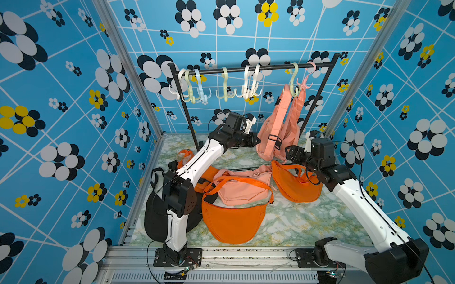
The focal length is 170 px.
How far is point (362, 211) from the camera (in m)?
0.452
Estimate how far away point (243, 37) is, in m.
0.824
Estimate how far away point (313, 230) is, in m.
0.825
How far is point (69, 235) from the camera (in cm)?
64.9
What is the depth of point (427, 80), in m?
0.620
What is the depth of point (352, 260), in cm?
52.4
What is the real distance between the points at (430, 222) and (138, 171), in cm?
134.3
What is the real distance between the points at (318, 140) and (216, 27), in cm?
66.2
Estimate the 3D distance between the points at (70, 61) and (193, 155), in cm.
66.5
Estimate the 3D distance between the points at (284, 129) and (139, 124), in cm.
82.2
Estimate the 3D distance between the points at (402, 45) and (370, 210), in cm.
73.0
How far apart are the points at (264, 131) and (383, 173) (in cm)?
58.7
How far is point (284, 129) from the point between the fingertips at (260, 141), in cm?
15.3
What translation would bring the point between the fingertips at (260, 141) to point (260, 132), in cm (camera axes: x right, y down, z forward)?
2.4, -5.8, 14.6
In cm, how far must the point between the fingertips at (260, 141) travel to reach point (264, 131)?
17.7
